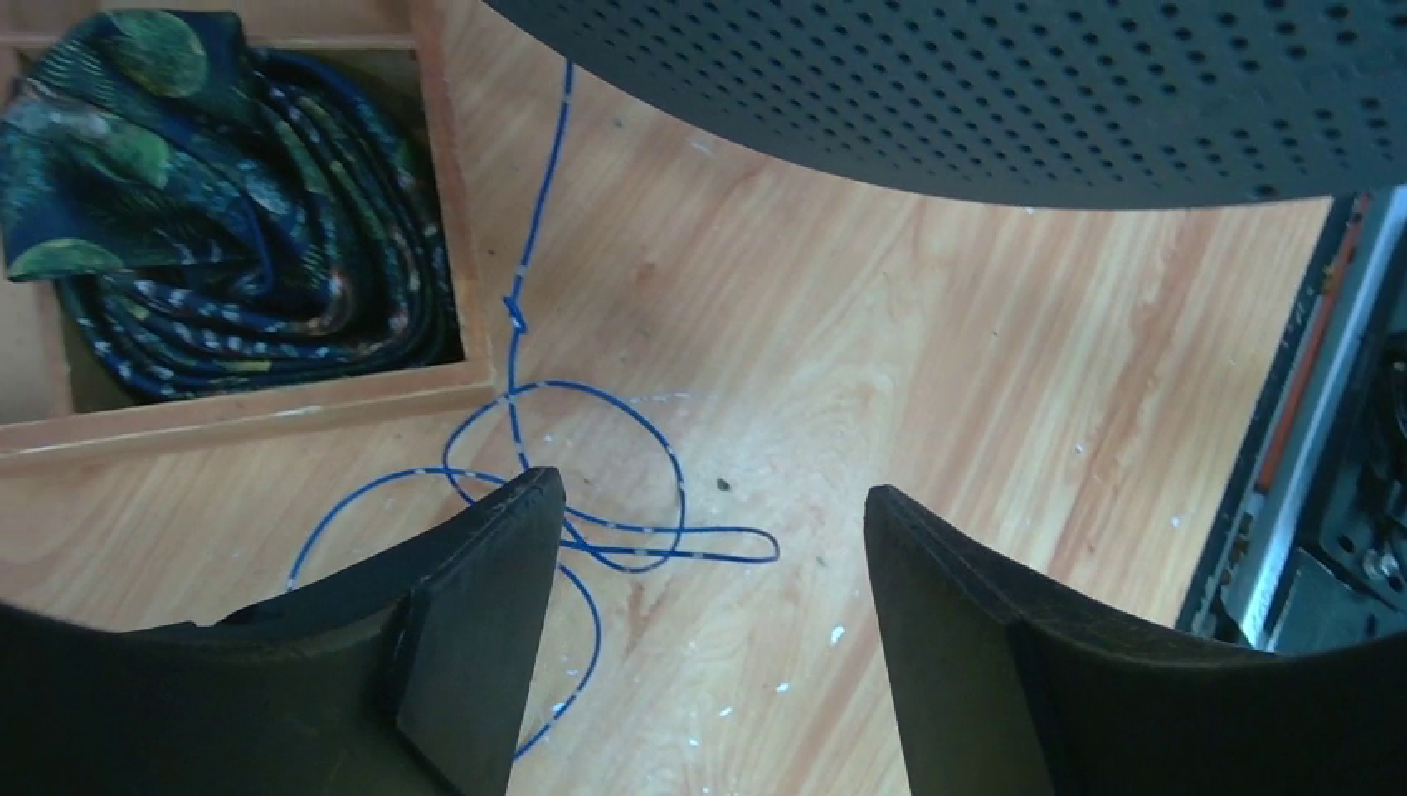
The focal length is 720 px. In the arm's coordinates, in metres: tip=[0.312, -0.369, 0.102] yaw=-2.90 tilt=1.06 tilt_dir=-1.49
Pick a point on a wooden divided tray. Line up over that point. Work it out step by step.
Wooden divided tray: at (70, 418)
Where the gripper would land: (638, 504)
Gap right in the image ≈ -0.131 m
Gap up in the image ≈ 0.013 m
Image right, in the arm's axes = (cos(yaw), sin(yaw)) = (cos(-2.90), sin(-2.90)) = (-0.971, -0.239)
Image up, in the arm's axes = (-sin(yaw), cos(yaw)) = (0.239, -0.971)
Move = gap right × image right + gap up × image up = -0.131 × (-0.971, -0.239) + 0.013 × (0.239, -0.971) = (0.130, 0.019) m
New position = tip + move = (0.312, -0.369) + (0.130, 0.019) = (0.442, -0.350) m
Length of the move = √(0.130² + 0.019²) = 0.131 m
Already lined up (within 0.02 m)? 0.131 ≥ 0.02, so no
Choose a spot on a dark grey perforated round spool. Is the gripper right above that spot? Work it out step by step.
Dark grey perforated round spool: at (1100, 103)
Where the gripper would land: (638, 504)
Gap right in the image ≈ 0.037 m
Gap up in the image ≈ 0.054 m
Image right, in the arm's axes = (cos(yaw), sin(yaw)) = (cos(-2.90), sin(-2.90)) = (-0.971, -0.239)
Image up, in the arm's axes = (-sin(yaw), cos(yaw)) = (0.239, -0.971)
Move = gap right × image right + gap up × image up = 0.037 × (-0.971, -0.239) + 0.054 × (0.239, -0.971) = (-0.023, -0.061) m
New position = tip + move = (0.312, -0.369) + (-0.023, -0.061) = (0.289, -0.430) m
Length of the move = √((-0.023)² + (-0.061)²) = 0.065 m
Lined up (within 0.02 m)? 0.065 ≥ 0.02, so no
